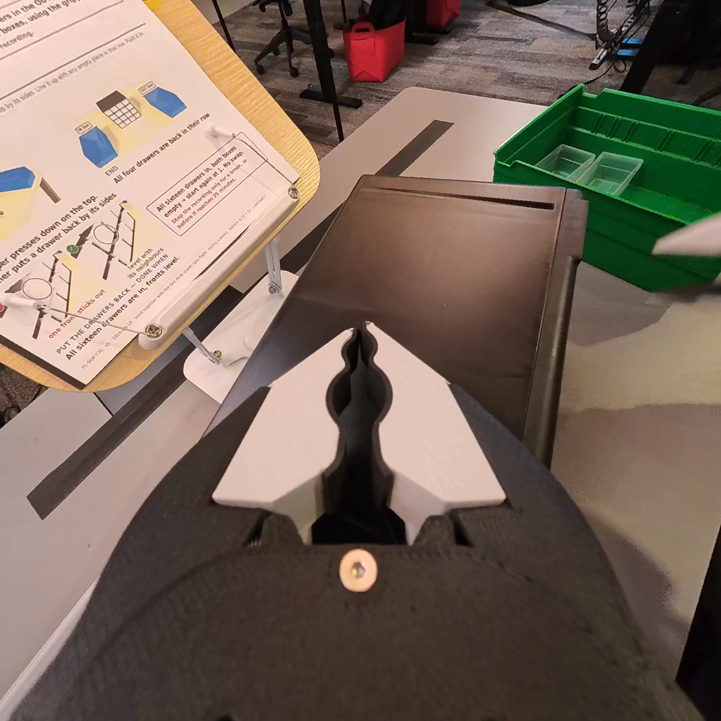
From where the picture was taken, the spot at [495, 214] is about 19.7 centimeters away.
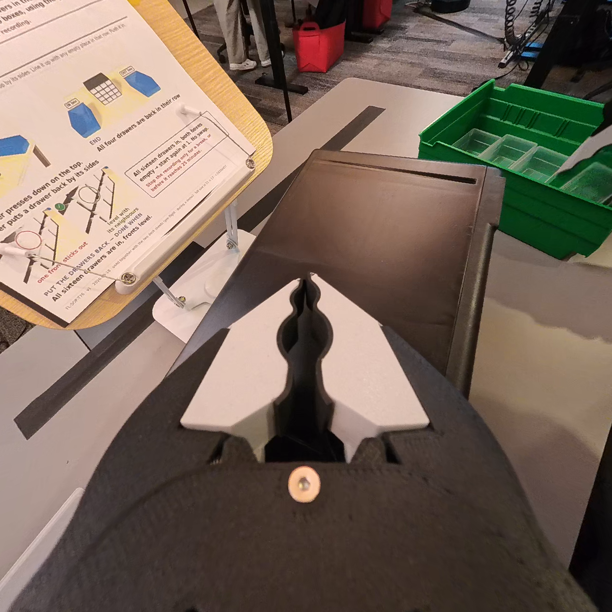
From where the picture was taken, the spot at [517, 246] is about 41.1 centimeters away.
